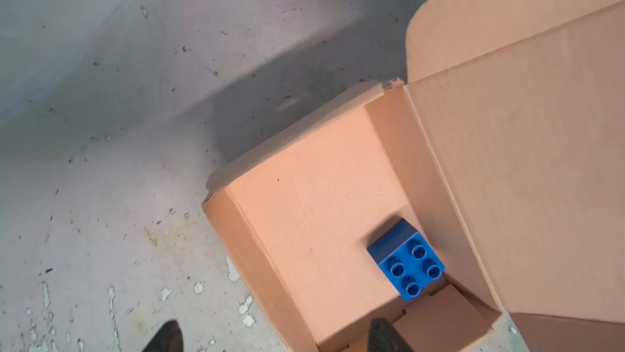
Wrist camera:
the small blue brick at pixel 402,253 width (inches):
1.3
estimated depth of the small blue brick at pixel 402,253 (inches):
8.4
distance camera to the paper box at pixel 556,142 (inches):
5.4
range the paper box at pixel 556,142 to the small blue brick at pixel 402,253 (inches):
4.2
